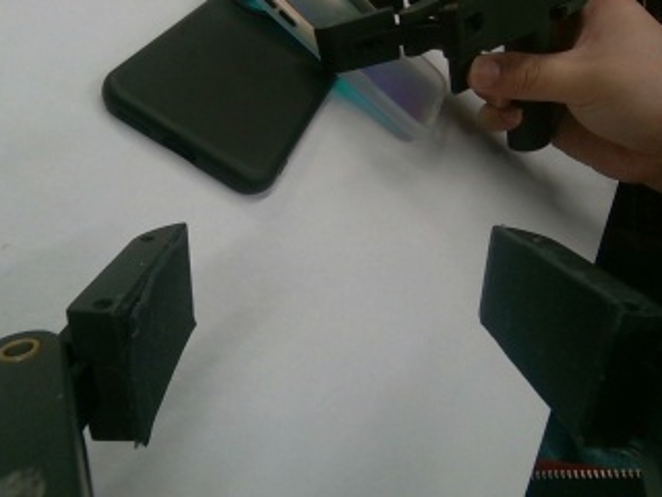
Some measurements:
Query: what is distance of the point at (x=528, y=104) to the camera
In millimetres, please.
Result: 257
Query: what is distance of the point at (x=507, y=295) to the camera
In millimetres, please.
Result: 98
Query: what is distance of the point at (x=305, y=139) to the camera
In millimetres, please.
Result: 217
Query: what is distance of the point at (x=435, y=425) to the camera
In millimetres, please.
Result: 171
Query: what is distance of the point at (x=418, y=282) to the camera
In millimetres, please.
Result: 205
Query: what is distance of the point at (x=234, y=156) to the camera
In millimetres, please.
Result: 177
